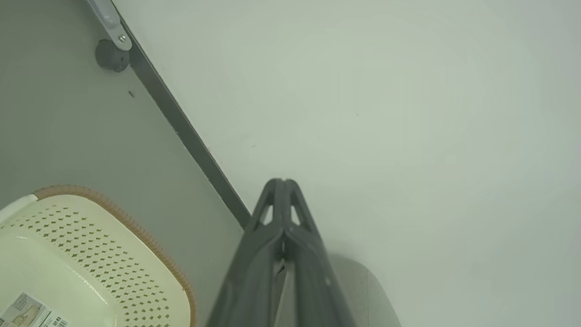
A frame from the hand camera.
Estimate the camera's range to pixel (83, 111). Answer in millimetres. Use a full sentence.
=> Along the camera's viewing axis, pixel (83, 111) is 522 millimetres out.
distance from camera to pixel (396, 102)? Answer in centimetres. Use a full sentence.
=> The estimated depth of pixel (396, 102) from the camera is 58.4 centimetres.
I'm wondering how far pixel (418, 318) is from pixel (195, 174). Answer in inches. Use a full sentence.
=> Between pixel (195, 174) and pixel (418, 318), the distance is 31.9 inches.
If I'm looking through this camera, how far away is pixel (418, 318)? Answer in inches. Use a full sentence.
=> Measured from the camera, pixel (418, 318) is 34.8 inches away.
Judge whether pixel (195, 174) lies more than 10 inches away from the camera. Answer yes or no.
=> yes
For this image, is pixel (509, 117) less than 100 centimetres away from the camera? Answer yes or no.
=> yes
